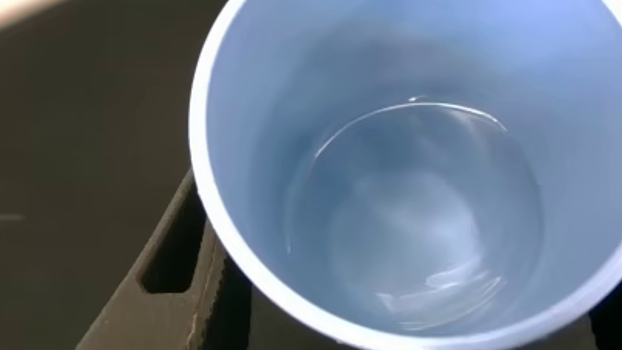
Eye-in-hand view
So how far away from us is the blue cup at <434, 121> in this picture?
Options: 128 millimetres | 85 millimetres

128 millimetres

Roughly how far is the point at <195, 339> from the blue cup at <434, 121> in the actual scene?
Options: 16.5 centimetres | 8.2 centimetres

8.2 centimetres

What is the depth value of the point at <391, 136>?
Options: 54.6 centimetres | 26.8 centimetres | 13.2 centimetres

13.2 centimetres

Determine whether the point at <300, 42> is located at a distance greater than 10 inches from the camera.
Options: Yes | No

No

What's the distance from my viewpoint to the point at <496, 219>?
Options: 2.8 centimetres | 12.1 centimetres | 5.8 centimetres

12.1 centimetres

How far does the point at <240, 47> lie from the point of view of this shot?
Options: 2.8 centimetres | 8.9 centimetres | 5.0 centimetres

8.9 centimetres

